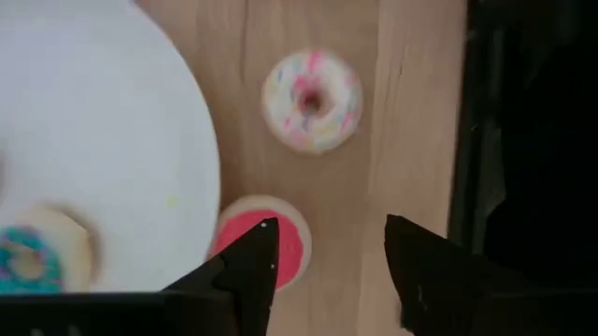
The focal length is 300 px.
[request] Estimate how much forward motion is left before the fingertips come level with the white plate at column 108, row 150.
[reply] Roughly 0.05 meters.
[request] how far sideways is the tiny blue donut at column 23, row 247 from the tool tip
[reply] Estimate: 0.15 meters left.
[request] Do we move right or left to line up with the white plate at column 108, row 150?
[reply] I'd say left.
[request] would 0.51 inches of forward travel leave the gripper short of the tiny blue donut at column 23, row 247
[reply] yes
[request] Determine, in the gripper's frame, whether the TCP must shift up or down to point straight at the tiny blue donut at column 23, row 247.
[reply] The gripper should go down.
